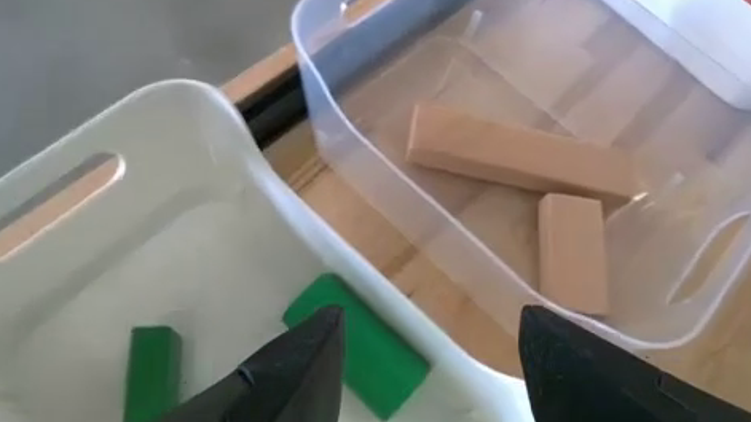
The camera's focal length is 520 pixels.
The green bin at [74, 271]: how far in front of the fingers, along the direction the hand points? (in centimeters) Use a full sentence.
The fingertips would draw level with the green bin at [74, 271] after a forward move of 10.6 cm.
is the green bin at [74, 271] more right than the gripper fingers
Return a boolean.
False
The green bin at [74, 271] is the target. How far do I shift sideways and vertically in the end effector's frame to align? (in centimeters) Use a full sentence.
To line the gripper up with the green bin at [74, 271] in its own frame, it should move 14.8 cm to the left and 3.2 cm down.
